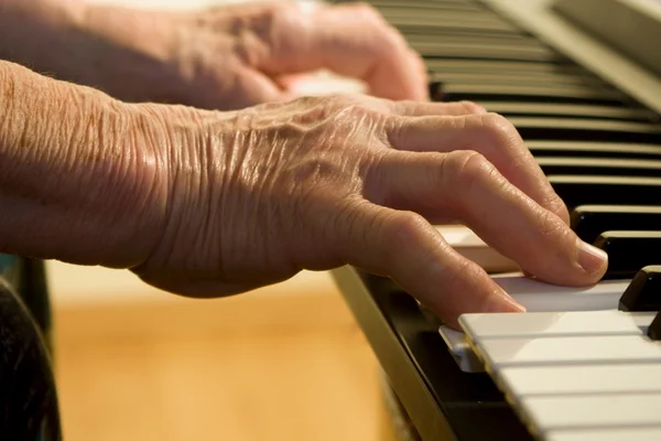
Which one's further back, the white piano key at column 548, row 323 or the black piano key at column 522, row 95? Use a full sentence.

As for the white piano key at column 548, row 323 and the black piano key at column 522, row 95, the farther away is the black piano key.

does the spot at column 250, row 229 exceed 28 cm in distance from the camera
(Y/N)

Y

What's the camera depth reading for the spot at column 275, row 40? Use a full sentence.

The estimated depth of the spot at column 275, row 40 from the camera is 68.1 cm.

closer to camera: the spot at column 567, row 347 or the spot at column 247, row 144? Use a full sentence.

Comparing how far the spot at column 567, row 347 and the spot at column 247, row 144 are from the camera, the nearer is the spot at column 567, row 347.

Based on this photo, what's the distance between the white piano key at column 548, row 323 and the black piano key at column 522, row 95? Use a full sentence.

The vector from the white piano key at column 548, row 323 to the black piano key at column 522, row 95 has a length of 21.9 cm.

